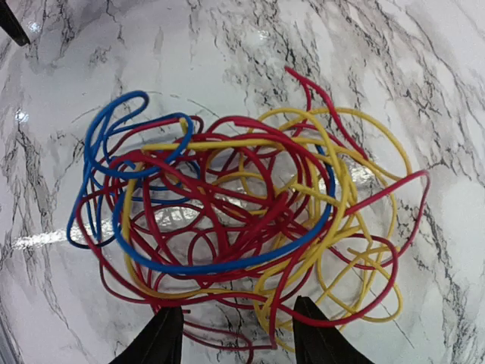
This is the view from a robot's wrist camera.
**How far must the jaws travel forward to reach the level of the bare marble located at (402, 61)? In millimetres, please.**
73 millimetres

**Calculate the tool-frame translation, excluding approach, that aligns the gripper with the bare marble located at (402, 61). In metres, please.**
0.093 metres right / 0.097 metres up

